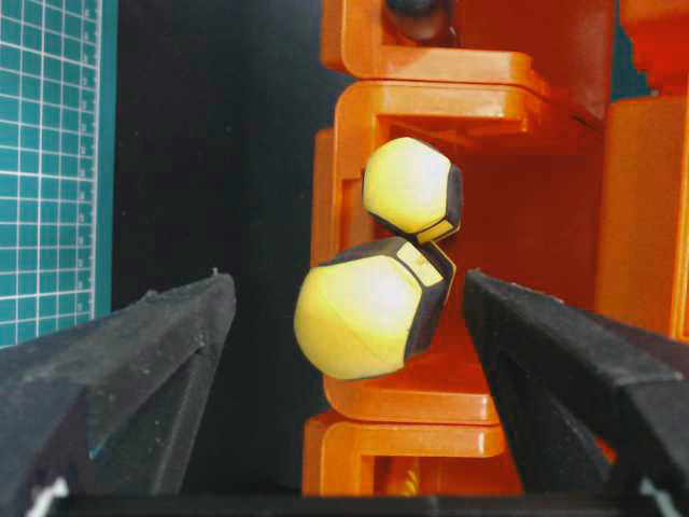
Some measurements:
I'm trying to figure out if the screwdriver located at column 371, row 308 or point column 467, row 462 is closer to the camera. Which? the screwdriver located at column 371, row 308
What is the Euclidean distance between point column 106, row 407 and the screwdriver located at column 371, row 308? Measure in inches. around 2.5 inches
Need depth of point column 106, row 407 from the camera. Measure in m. around 0.090 metres
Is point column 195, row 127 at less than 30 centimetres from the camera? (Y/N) N
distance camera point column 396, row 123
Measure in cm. around 21.8 centimetres
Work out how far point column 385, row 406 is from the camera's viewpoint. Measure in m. around 0.213 metres
